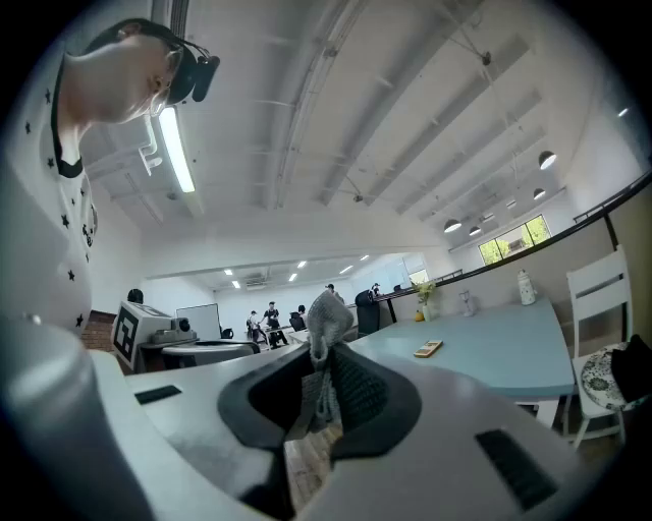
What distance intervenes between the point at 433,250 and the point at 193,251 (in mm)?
7164

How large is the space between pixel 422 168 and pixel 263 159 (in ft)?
12.758

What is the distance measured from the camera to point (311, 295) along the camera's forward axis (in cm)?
596.2

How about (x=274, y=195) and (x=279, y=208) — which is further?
(x=279, y=208)

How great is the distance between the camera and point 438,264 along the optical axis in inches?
199.22

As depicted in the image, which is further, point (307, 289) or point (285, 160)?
point (307, 289)

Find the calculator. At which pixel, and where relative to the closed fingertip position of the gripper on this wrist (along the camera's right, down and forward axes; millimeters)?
(428, 349), offset (447, 318, 442)

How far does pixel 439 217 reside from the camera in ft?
17.516

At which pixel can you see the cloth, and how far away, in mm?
(326, 324), 98 mm

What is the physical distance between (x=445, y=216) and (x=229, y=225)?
24.403 feet

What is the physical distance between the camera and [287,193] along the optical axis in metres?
2.934

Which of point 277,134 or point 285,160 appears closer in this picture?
point 277,134

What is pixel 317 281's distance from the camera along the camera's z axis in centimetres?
580.8

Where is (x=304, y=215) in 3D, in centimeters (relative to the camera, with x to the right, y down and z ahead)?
(-54.0, -114.5, 344.7)

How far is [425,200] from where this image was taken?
14.678 ft

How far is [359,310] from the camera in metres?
1.802

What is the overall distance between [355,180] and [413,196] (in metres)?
2.401

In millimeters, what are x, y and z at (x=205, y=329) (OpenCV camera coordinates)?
(-2866, 1524, 2895)

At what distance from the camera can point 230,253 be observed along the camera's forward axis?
259.2 cm
